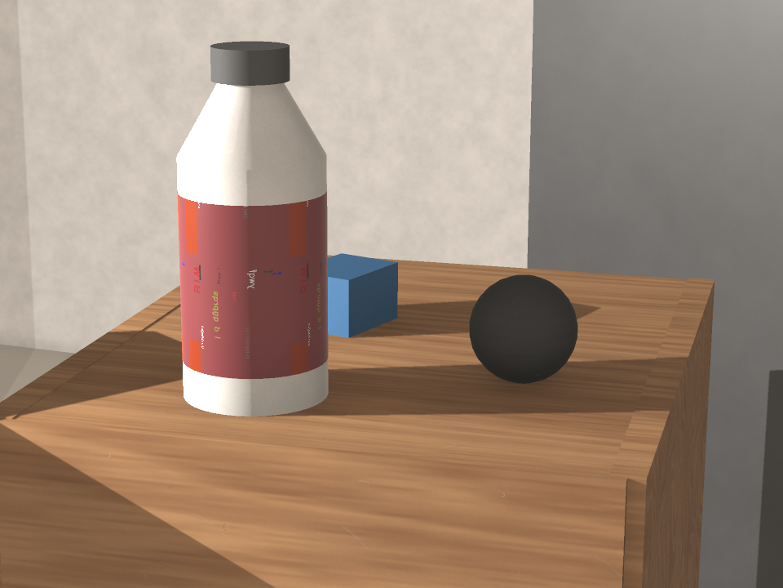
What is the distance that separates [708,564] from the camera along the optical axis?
1139 mm

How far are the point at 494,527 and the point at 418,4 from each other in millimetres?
3387

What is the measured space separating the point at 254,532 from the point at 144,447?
0.051 metres

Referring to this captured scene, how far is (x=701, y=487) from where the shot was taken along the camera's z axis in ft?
2.878

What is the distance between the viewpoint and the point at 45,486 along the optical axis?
65.5 centimetres

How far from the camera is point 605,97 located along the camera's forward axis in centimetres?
112.6

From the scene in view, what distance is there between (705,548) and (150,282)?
3.309 metres

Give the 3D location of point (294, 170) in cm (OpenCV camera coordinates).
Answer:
(-3.6, -4.6, 64.0)

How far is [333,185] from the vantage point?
409.8 centimetres

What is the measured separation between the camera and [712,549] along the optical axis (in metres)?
1.134

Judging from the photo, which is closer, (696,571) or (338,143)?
(696,571)

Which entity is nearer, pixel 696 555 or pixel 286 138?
pixel 286 138

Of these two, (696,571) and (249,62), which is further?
(696,571)

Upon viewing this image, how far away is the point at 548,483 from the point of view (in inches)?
23.67

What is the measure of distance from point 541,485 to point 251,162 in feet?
0.521

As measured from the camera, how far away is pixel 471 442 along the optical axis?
63.2cm

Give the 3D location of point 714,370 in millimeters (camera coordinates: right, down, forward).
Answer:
(208, 49, 1106)
